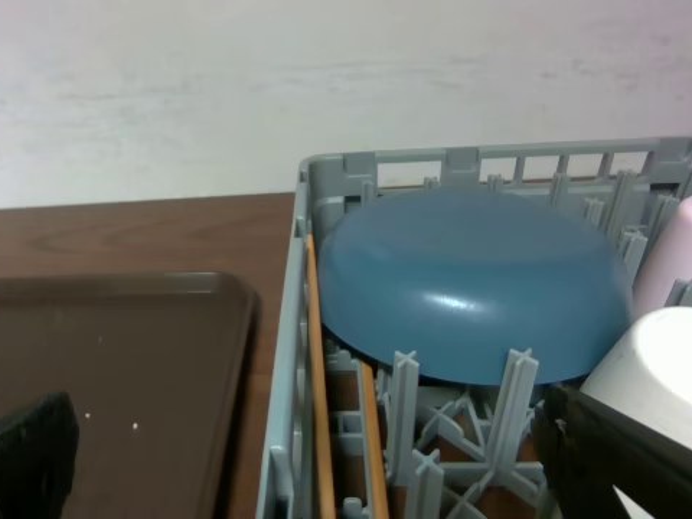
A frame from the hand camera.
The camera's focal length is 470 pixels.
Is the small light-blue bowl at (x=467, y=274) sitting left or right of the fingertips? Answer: right
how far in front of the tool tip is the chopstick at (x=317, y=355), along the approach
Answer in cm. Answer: 14.3 cm
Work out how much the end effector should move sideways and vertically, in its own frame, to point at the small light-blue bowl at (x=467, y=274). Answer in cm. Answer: right by 8.7 cm, then down by 3.8 cm
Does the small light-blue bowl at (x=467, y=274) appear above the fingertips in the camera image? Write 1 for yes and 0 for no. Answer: 1
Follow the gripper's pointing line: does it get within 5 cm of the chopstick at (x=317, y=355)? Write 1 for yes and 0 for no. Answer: 0
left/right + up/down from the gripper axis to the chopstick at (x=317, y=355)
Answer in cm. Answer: right by 1.0 cm, then down by 8.7 cm
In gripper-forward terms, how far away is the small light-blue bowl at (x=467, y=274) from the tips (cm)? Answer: 14.6 cm
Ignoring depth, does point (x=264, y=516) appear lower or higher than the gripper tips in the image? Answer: lower
